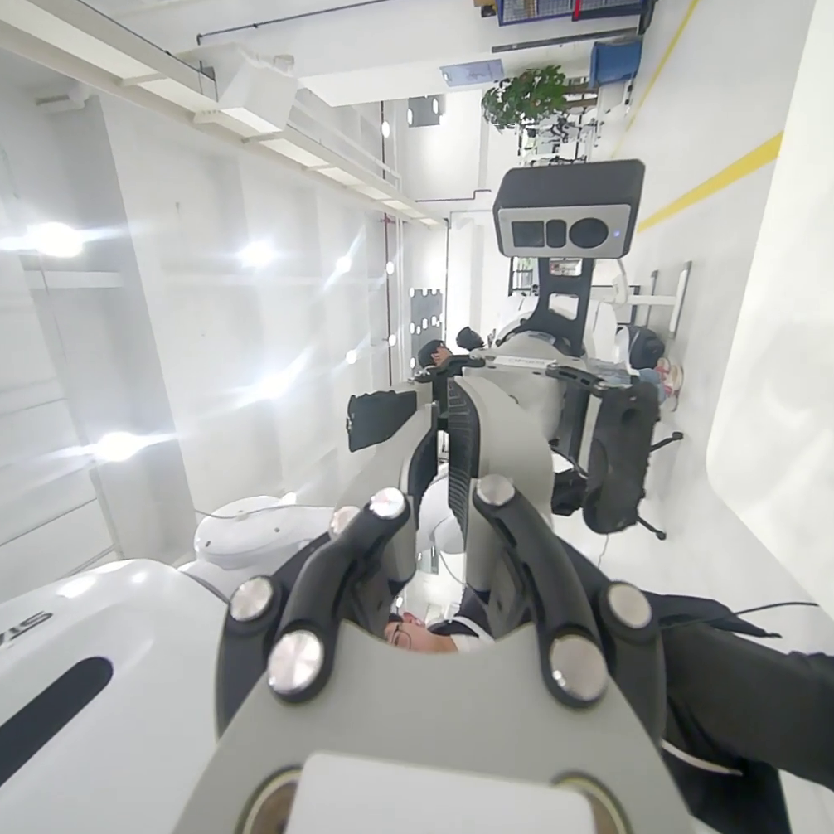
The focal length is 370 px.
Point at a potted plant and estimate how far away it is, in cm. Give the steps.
Location: (535, 94)
Edges: (483, 115), (567, 82)
Size in the image = sqrt((567 - 483)**2 + (115 - 82)**2) = 90 px
True size ~ 106.8 cm
Distance from the camera = focal length * true size / size in the image = 370 * 106.8 / 90 = 439.1 cm
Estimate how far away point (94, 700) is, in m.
0.22
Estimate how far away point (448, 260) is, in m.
7.03
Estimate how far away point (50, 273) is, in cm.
317.0
